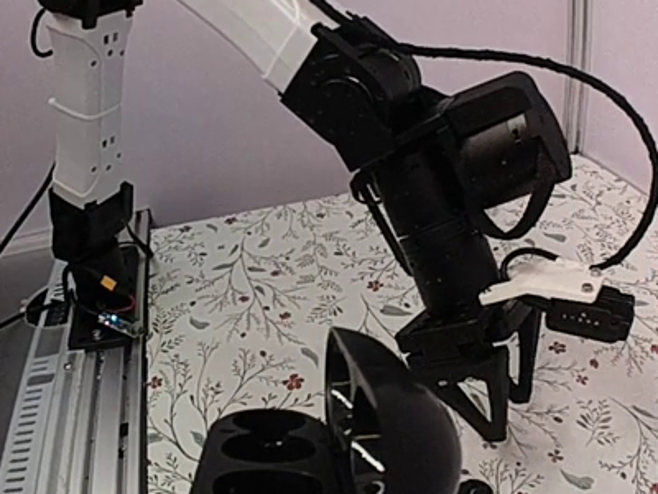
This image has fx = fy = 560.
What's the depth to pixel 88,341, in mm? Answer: About 530 mm.
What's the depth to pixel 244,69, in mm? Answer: About 744 mm.
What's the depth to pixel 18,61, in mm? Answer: About 644 mm.
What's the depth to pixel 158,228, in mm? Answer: About 826 mm.
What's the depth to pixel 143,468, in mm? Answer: About 413 mm.
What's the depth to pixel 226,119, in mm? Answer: About 771 mm.
